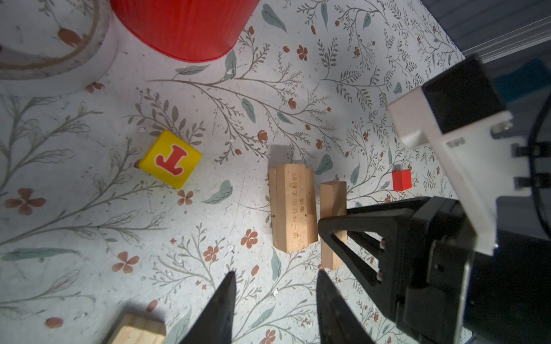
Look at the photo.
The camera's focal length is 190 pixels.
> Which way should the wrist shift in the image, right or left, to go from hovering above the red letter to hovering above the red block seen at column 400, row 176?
right
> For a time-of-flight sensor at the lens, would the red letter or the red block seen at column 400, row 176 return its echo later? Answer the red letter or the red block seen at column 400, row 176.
the red block
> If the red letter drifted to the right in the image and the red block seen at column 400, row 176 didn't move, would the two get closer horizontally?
yes
